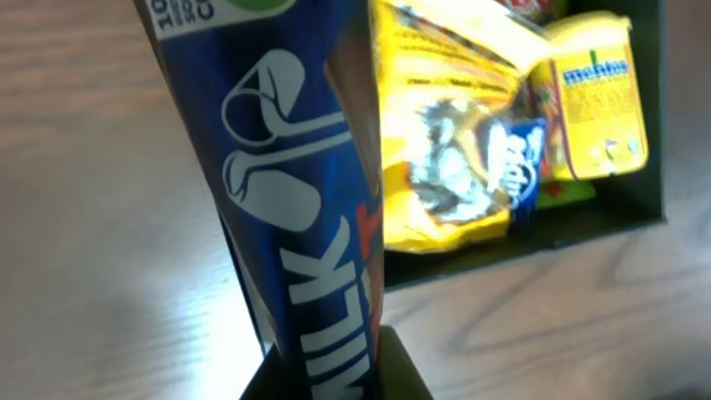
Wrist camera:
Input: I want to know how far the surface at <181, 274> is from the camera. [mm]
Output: 308 millimeters.
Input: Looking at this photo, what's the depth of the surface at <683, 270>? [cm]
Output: 42.1 centimeters.
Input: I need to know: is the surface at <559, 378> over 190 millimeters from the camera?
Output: Yep.
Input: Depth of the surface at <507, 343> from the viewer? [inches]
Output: 15.3 inches.
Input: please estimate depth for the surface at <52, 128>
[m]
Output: 0.269 meters.
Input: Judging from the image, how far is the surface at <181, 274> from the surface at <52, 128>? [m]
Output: 0.118 meters.
